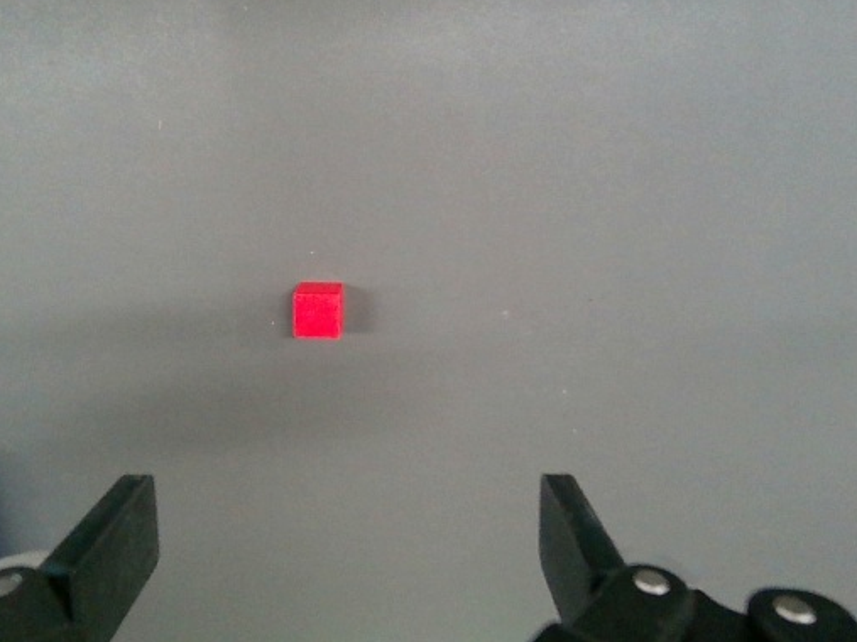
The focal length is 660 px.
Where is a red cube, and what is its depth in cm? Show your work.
Location: (318, 299)
Edges: (318, 282), (318, 337)
Size in pixels = 337 - 282 = 55 px
Real size ~ 4.3 cm
Depth = focal length * real size / size in pixels = 660 * 4.3 / 55 = 51.6 cm
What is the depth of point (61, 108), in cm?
49.9
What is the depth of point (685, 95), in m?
0.499
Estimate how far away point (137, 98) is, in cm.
49.7
